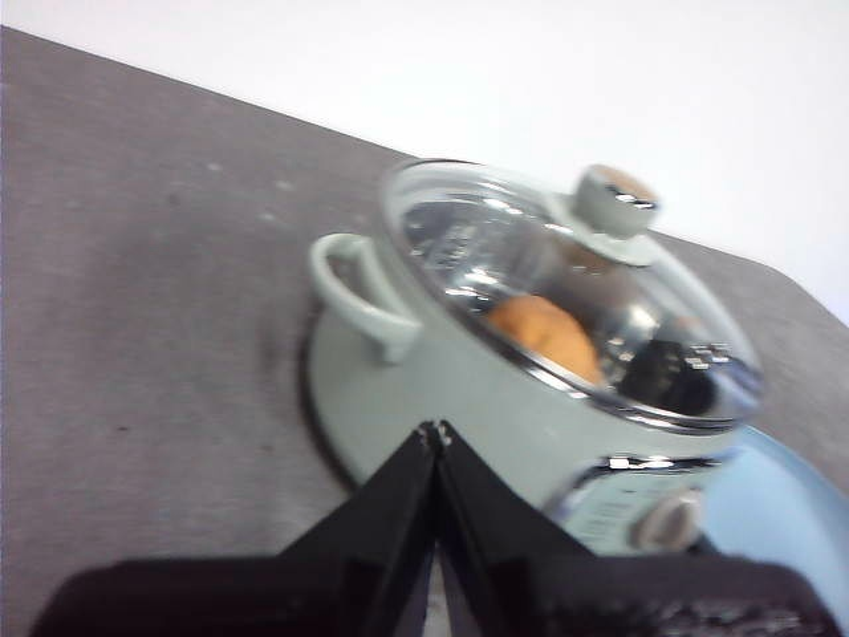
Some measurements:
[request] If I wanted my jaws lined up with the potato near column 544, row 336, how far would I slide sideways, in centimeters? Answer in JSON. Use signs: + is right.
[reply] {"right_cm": 6.4}
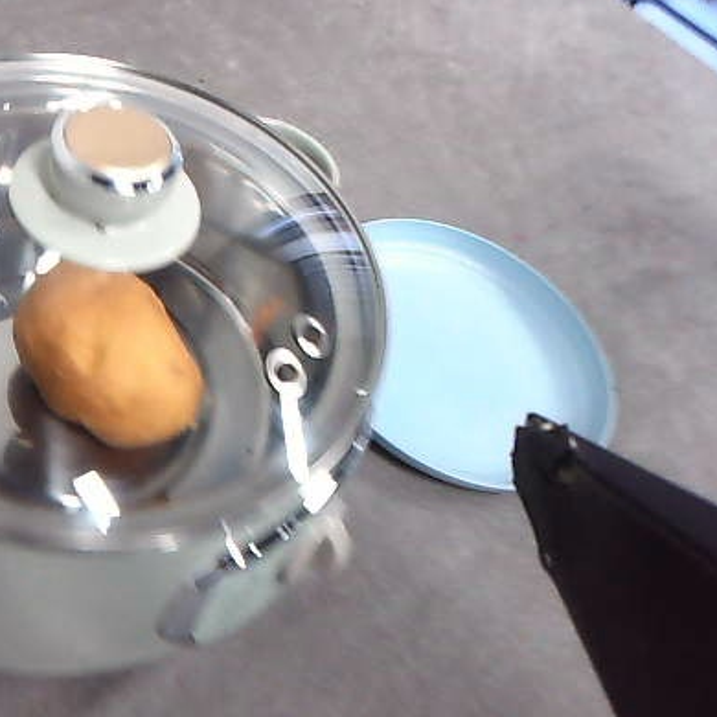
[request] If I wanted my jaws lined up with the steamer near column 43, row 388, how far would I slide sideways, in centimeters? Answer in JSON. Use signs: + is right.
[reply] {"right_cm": -8.7}
